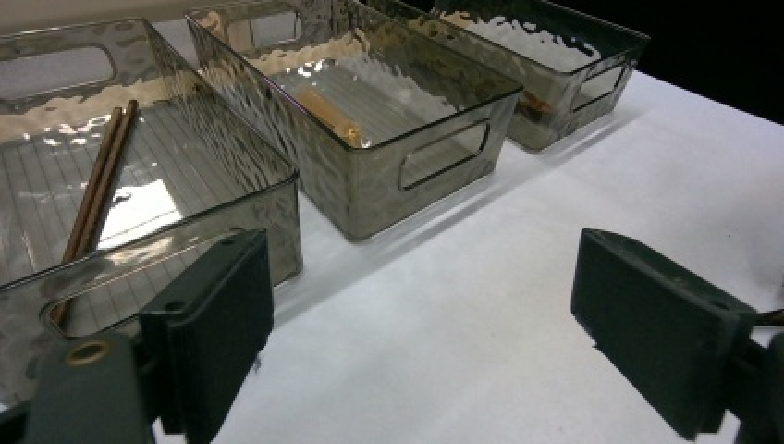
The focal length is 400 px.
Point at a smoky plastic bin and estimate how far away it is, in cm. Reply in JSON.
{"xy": [379, 108], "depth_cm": 40.1}
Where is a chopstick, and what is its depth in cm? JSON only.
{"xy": [98, 191], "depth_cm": 27.9}
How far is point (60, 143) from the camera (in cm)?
32.5
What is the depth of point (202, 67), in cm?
37.4
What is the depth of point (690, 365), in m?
0.066
